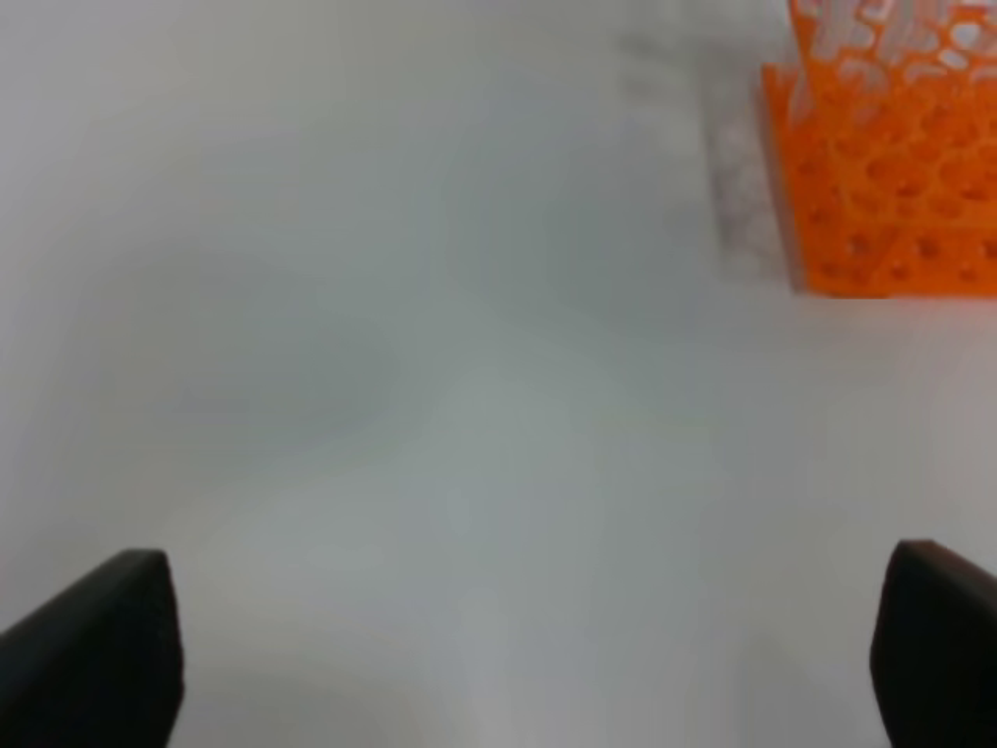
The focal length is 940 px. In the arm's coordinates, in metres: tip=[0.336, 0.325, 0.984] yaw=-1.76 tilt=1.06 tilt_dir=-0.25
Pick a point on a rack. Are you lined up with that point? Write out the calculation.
Rack: pixel (888, 173)
Going straight down, the gripper lands: below the picture
Offset right in the picture: about 0.204 m
Offset up in the picture: about 0.307 m
Picture right, in the arm's axes = (cos(yaw), sin(yaw)) = (cos(-1.76), sin(-1.76)) = (-0.188, -0.982)
Picture up, in the arm's axes = (-sin(yaw), cos(yaw)) = (0.982, -0.188)
Move = offset right * picture right + offset up * picture up = 0.204 * (-0.188, -0.982) + 0.307 * (0.982, -0.188) = (0.263, -0.258) m
Goal = tip + move = (0.336, 0.325) + (0.263, -0.258) = (0.599, 0.067) m
Length of the move = sqrt(0.263^2 + (-0.258)^2) = 0.368 m
Lined up (within 0.02 m)? 0.368 >= 0.02, so no
